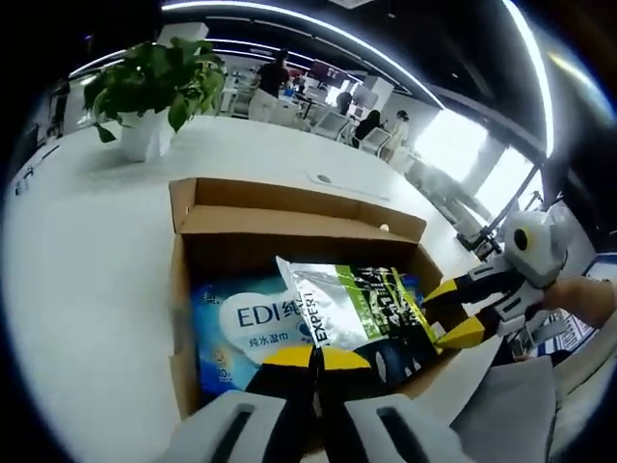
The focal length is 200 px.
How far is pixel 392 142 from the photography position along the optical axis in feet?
9.49

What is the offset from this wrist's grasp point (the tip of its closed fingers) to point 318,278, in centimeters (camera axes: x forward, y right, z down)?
(3.0, 0.3, -3.0)

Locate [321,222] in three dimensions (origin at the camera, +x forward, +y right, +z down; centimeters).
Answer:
(28.5, 0.5, -4.2)

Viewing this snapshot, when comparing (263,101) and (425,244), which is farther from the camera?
(263,101)

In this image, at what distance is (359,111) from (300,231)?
153.46 inches

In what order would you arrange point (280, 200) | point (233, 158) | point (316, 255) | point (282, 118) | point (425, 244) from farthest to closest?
point (282, 118)
point (425, 244)
point (233, 158)
point (280, 200)
point (316, 255)

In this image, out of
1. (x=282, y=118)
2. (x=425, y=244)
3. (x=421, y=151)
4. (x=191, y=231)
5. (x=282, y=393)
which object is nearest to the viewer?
(x=282, y=393)

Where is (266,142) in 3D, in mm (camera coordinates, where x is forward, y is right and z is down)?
(605, -176, -373)

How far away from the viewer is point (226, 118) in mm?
709

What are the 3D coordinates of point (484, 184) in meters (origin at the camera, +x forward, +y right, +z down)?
(3.030, 3.490, -1.411)

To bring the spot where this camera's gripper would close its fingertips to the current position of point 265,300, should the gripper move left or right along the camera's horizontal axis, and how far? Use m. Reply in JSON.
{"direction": "left", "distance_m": 0.046}

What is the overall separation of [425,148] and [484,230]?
14.538ft

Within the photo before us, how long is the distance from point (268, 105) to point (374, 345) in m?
2.79

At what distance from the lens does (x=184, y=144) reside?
41.4 centimetres

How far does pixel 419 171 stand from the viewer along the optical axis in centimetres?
385.4

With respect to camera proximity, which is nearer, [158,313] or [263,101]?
[158,313]

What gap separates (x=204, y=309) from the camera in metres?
0.15

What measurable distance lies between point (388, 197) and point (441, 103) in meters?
5.20

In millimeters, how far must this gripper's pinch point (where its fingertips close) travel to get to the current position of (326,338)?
10

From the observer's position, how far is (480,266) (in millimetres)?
192

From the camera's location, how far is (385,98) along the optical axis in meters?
4.28

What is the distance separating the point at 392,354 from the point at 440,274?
0.15 metres

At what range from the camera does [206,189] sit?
248mm

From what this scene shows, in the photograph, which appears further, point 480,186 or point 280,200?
point 480,186

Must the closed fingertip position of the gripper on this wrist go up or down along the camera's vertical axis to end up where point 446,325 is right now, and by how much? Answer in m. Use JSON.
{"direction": "down", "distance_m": 0.044}

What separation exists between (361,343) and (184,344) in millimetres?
118

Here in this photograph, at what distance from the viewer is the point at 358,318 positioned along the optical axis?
0.15 m
